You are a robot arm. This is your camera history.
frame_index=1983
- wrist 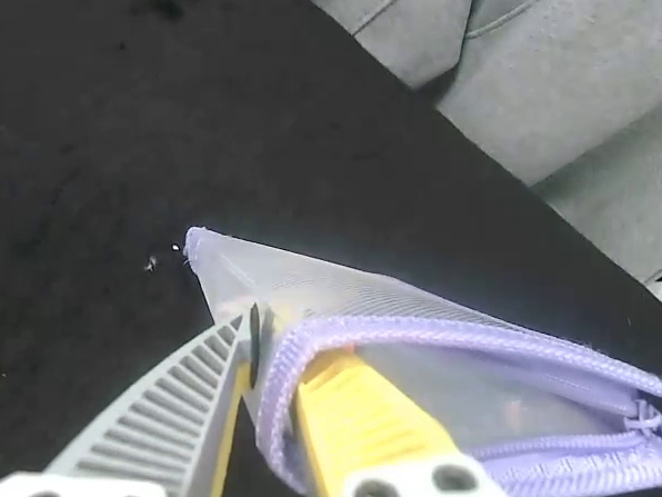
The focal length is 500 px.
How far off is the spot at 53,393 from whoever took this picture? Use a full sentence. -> The distance between the camera and the spot at 53,393 comes out to 249 millimetres.
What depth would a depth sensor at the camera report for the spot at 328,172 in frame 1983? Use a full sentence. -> The spot at 328,172 in frame 1983 sits 364 millimetres from the camera.
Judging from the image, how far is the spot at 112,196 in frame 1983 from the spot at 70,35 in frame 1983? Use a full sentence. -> Measured point to point, the spot at 112,196 in frame 1983 and the spot at 70,35 in frame 1983 are 129 millimetres apart.
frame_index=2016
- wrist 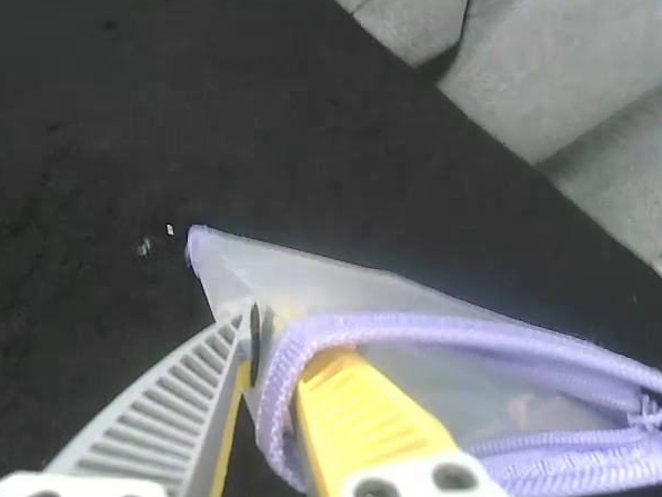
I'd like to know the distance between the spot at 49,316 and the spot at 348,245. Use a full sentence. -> The spot at 49,316 and the spot at 348,245 are 177 millimetres apart.
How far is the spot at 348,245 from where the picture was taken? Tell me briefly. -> The spot at 348,245 is at a depth of 331 millimetres.
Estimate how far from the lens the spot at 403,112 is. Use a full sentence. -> From the lens, the spot at 403,112 is about 392 millimetres away.
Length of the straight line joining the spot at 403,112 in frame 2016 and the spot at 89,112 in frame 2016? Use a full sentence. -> The estimated distance from the spot at 89,112 in frame 2016 to the spot at 403,112 in frame 2016 is 223 millimetres.
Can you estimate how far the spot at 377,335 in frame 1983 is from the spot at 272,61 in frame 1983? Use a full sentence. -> The actual distance between the spot at 272,61 in frame 1983 and the spot at 377,335 in frame 1983 is close to 324 millimetres.
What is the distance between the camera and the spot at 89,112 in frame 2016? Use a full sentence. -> The spot at 89,112 in frame 2016 is at a depth of 306 millimetres.
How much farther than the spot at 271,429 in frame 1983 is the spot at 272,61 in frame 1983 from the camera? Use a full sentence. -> Relative to the camera, the spot at 272,61 in frame 1983 is deeper than the spot at 271,429 in frame 1983 by 279 millimetres.
